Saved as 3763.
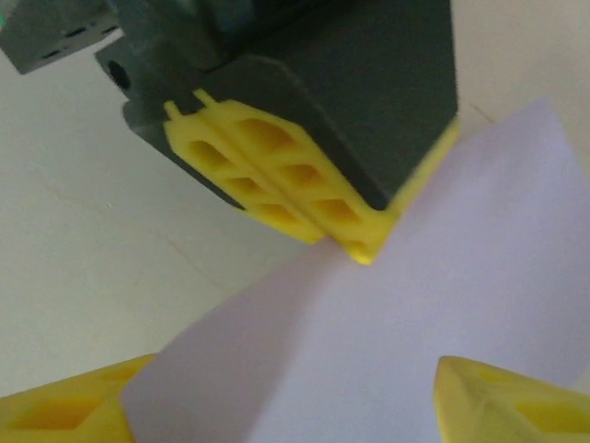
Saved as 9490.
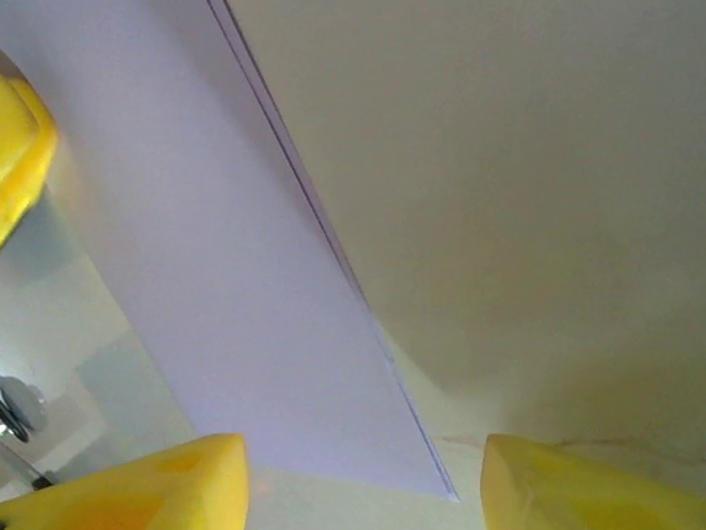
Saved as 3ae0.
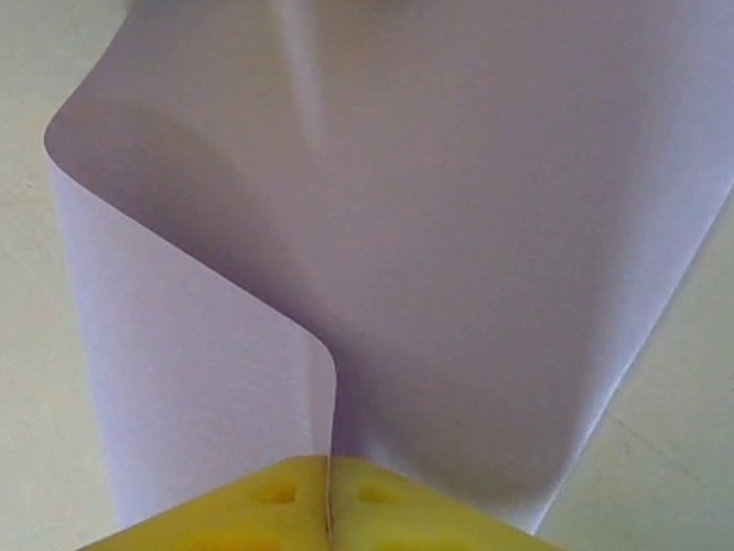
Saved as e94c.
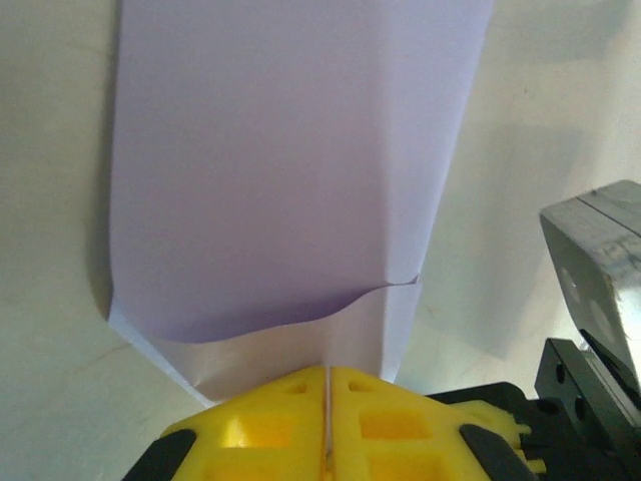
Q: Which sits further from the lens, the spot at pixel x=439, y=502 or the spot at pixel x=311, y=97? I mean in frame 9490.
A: spot at pixel x=439, y=502
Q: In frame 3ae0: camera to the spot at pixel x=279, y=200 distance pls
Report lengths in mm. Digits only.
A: 109
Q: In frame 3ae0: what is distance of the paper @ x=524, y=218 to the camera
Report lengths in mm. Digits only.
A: 92
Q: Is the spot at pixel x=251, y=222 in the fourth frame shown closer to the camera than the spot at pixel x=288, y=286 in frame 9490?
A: yep
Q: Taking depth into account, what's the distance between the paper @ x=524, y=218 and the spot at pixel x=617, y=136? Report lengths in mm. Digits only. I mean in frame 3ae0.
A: 15
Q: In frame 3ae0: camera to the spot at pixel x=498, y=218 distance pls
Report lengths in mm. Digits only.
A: 94
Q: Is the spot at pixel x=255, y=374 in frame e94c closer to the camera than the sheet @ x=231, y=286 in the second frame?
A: yep
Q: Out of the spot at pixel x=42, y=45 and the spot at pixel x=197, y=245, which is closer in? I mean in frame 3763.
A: spot at pixel x=42, y=45
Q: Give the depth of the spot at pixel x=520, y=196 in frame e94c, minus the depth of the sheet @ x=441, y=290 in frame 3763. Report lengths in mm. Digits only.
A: 26
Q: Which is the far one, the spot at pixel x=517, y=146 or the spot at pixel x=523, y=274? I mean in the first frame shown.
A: spot at pixel x=517, y=146
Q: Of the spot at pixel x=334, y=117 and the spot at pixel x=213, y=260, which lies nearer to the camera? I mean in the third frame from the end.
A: spot at pixel x=334, y=117
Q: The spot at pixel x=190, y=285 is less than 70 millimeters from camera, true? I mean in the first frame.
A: nope
